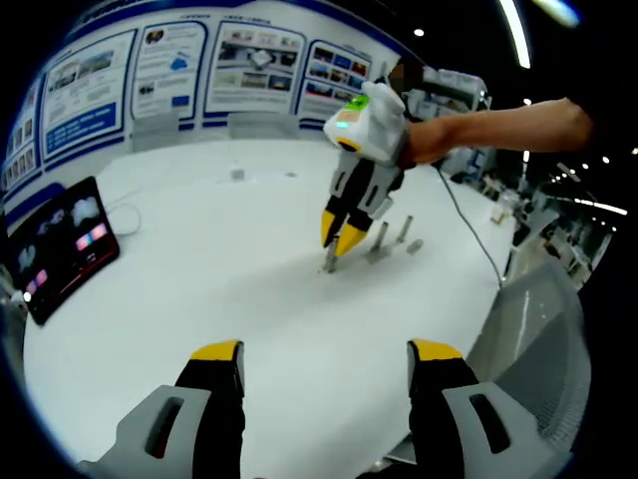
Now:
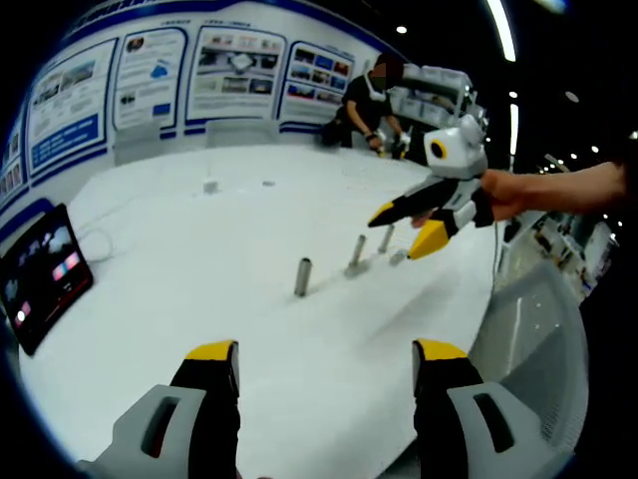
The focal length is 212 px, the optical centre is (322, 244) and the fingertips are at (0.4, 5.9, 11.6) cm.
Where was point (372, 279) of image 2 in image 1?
[391, 265]
